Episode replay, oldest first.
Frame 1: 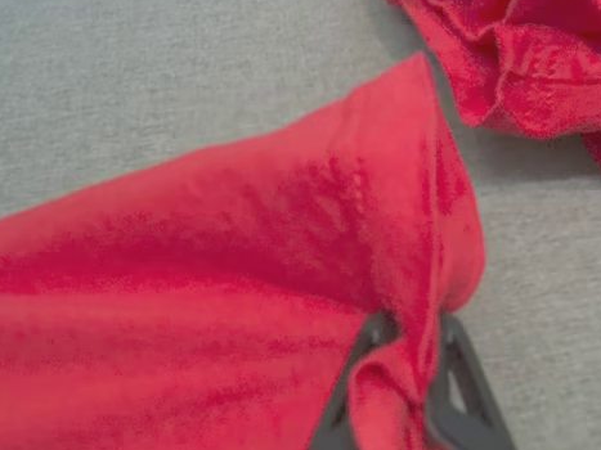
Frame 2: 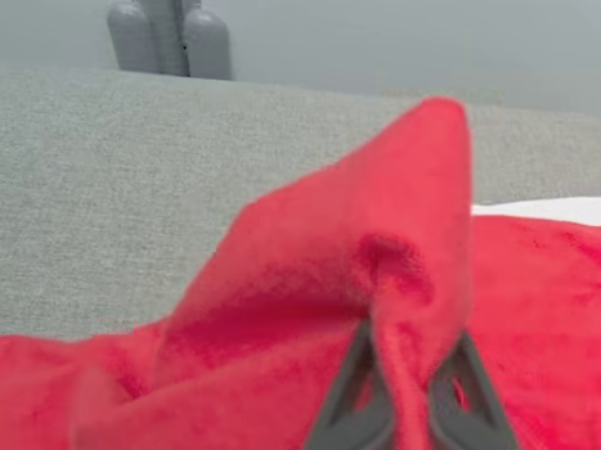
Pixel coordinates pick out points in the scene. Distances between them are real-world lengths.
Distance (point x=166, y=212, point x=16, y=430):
0.13 meters
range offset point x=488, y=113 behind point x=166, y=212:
0.08 meters
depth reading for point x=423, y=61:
0.63 meters
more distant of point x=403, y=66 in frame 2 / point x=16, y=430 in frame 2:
point x=403, y=66 in frame 2
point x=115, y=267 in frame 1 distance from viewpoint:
0.14 meters
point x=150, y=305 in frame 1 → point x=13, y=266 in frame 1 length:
0.03 meters
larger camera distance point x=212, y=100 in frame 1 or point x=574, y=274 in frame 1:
point x=212, y=100 in frame 1
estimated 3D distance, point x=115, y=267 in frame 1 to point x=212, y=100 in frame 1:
0.08 meters
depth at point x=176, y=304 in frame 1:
0.14 meters
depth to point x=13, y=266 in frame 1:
0.15 meters
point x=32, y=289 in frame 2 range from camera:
0.26 meters
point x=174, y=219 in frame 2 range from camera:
0.28 meters
